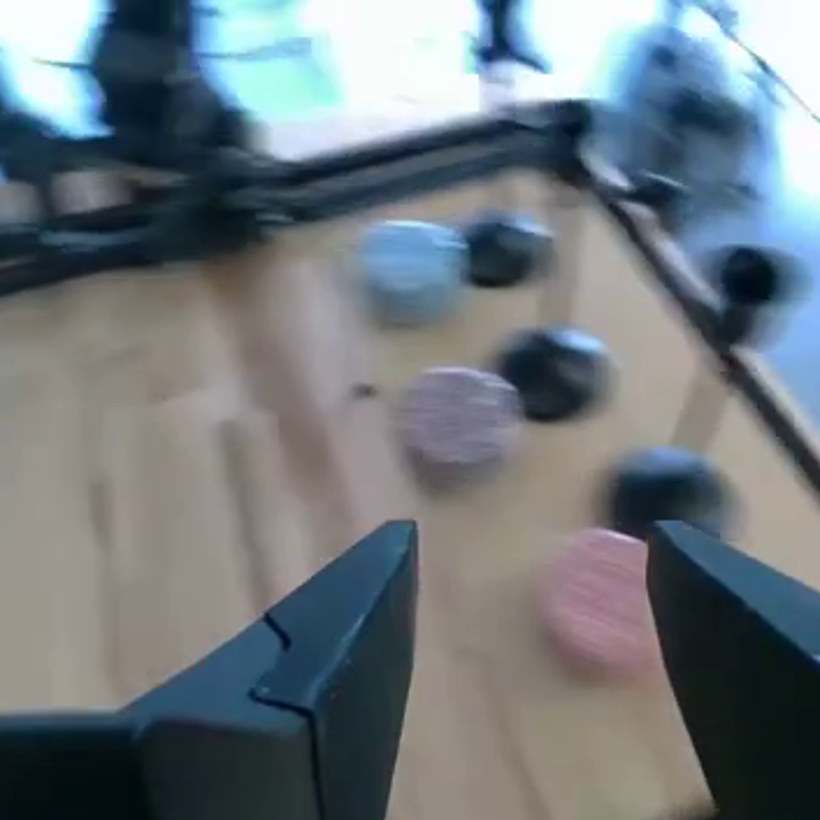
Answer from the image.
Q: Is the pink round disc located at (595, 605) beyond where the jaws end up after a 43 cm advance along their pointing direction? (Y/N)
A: N
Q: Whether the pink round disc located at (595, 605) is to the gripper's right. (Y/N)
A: Y
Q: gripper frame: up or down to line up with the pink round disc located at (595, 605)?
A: down
